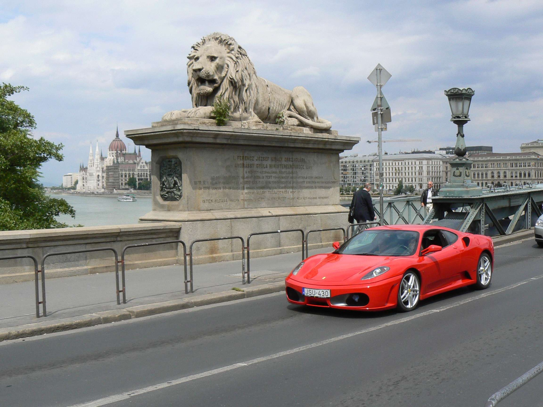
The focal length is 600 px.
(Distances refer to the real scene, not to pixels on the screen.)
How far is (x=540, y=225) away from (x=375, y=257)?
9.71 metres

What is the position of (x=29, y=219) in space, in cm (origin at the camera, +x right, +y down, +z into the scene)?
(-1033, 69, 2559)

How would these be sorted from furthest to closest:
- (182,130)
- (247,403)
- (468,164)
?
(468,164) > (182,130) > (247,403)

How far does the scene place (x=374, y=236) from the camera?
9570 mm

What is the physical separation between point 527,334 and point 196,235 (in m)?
7.53

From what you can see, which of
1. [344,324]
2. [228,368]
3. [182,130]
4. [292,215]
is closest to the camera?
[228,368]

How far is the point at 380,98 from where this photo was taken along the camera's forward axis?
47.4 ft

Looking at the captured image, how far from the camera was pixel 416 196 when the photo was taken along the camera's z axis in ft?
71.5

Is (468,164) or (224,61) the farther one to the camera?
(468,164)

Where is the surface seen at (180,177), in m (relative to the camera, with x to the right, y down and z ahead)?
(-2.01, -0.57, 13.23)

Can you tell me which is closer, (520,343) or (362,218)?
(520,343)

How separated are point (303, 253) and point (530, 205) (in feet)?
39.4

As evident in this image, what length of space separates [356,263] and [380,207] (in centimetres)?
587

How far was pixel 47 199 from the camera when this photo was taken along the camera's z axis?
28.3 metres

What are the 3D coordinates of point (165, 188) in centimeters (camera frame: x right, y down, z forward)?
(-240, -35, 1351)

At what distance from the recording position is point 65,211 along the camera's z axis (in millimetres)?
28062

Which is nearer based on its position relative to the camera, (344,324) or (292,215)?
(344,324)

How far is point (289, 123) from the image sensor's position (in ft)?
50.9

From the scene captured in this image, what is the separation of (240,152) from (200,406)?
969 centimetres

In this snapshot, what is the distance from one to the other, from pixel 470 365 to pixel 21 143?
919 inches

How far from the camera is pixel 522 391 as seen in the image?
493 centimetres

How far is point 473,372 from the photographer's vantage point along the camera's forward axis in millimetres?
5410

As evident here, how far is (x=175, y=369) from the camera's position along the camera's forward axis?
5.77 metres
